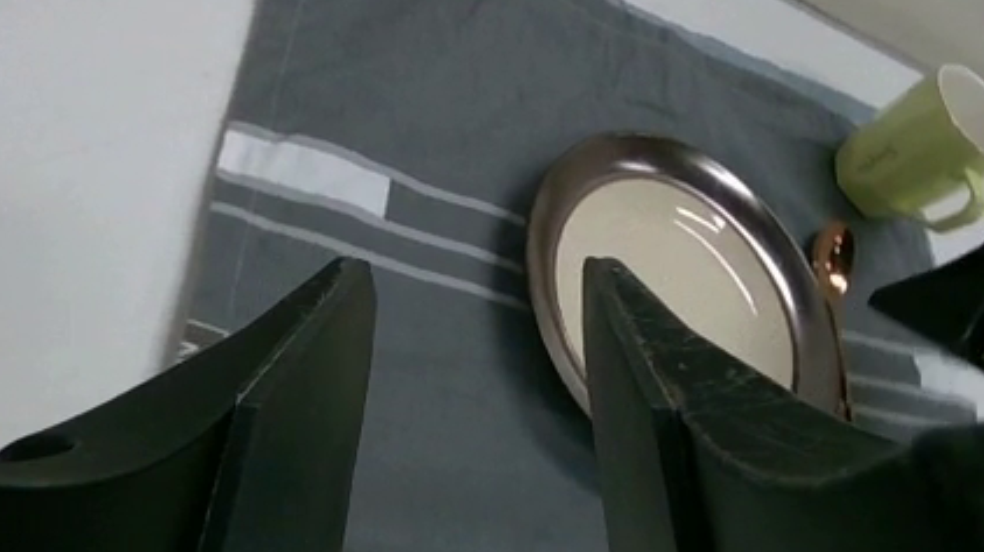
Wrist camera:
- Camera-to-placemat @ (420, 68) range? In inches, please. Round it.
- 21 inches
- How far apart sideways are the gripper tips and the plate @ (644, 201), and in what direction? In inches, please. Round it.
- 4 inches to the right
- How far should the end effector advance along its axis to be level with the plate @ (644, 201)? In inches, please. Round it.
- 10 inches
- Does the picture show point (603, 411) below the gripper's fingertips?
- Yes
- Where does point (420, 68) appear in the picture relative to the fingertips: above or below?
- Above
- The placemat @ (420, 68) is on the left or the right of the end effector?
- Left
